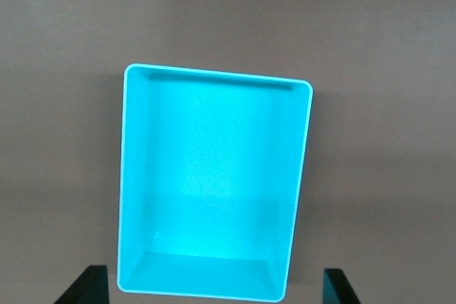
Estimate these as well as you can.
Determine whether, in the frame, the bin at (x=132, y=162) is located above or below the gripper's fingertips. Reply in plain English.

The bin at (x=132, y=162) appears above the gripper's fingertips in the frame.

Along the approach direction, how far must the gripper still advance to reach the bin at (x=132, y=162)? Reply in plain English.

In the gripper's forward direction, the gap from the tips to the bin at (x=132, y=162) measures 34.4 cm.

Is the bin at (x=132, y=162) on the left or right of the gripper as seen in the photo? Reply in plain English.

To center on the bin at (x=132, y=162), the arm must translate left.

